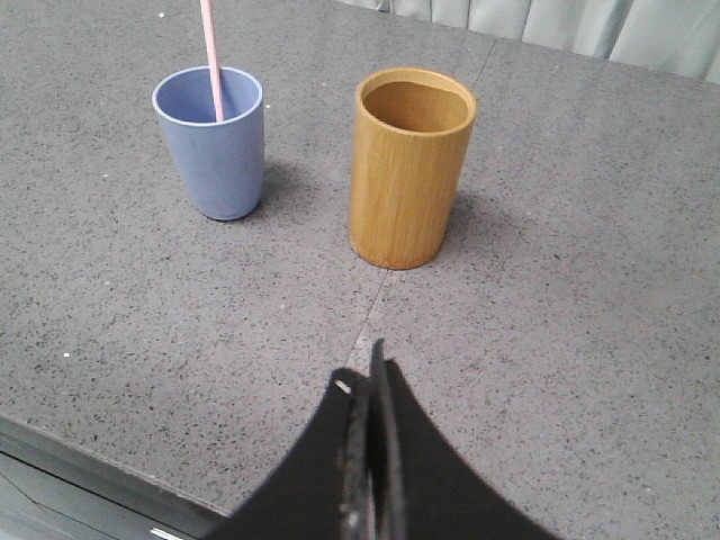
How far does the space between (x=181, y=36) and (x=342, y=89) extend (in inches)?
8.73

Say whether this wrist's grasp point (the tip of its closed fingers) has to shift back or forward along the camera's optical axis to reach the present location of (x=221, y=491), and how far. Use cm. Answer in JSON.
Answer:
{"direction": "forward", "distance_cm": 20.2}

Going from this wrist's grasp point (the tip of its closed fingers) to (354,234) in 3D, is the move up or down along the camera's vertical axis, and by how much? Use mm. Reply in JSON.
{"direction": "up", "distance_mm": 50}

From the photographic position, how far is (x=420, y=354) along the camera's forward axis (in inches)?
15.30

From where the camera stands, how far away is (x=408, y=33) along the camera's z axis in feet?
2.34

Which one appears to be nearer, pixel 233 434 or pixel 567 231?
pixel 233 434

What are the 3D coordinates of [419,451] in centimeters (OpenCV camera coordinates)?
(0.9, 2.8, 8.0)

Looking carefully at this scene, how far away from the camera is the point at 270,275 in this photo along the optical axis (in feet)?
1.41

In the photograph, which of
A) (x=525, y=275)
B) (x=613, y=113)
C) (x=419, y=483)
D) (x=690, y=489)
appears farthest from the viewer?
(x=613, y=113)

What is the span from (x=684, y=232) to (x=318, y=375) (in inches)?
13.64

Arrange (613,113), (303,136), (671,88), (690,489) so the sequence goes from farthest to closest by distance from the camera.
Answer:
(671,88), (613,113), (303,136), (690,489)

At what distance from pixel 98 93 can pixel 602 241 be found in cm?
51.7

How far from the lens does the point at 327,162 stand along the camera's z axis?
0.53m

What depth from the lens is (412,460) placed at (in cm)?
7.8

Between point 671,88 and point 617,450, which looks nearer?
point 617,450

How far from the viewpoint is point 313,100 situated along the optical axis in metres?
0.60

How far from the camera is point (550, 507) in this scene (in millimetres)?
324

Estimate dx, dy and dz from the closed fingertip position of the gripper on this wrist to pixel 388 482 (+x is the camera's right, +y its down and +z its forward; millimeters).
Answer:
(1, -1, -40)

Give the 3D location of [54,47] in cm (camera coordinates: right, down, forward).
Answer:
(-34.8, -24.1, 64.5)

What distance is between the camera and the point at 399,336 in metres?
0.40

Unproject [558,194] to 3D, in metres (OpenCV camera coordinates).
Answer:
(0.186, -0.058, 0.514)

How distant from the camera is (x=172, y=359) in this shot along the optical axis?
1.237 ft

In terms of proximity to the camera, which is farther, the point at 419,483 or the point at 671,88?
the point at 671,88

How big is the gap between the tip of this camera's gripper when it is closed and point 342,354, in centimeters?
27.2

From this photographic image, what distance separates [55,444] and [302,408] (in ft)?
0.49

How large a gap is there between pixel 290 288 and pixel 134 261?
0.410 feet

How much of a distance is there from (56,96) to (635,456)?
0.61m
